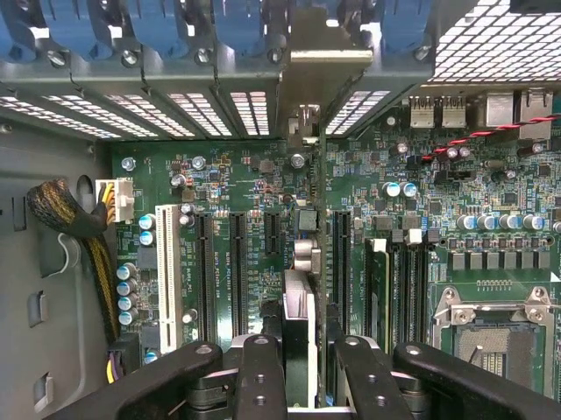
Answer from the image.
Depth reading at the point at (x=259, y=45)? Answer in centimeters. A rough figure will do. Format: JSON
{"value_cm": 9}
Tell me the distance from the camera to the point at (x=432, y=241). Answer in centimeters. A rough figure will do. Format: JSON
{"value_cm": 19}
How much extra distance from the camera does the point at (x=152, y=156) have compared with the point at (x=534, y=30)? Answer in centimeters. A rough figure will do. Format: JSON
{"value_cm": 9}
At what distance from the camera does the point at (x=375, y=404) appear? Answer in centimeters. A rough figure will do. Format: JSON
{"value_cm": 8}
For the log: distance between the point at (x=156, y=186) and the point at (x=401, y=405)? Answer in centimeters. A rough figure will do. Format: JSON
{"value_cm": 17}
Camera distance of the point at (x=156, y=186)? Answer in centimeters. A rough figure will do. Format: JSON
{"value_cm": 21}
What's the length of the vector from the point at (x=152, y=156) to the point at (x=375, y=404)? Answer in centimeters. A rough figure will do. Format: JSON
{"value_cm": 18}
How far is the point at (x=401, y=405) from where the picture was taken? Answer in centimeters. A rough figure will do. Format: JSON
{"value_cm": 7}
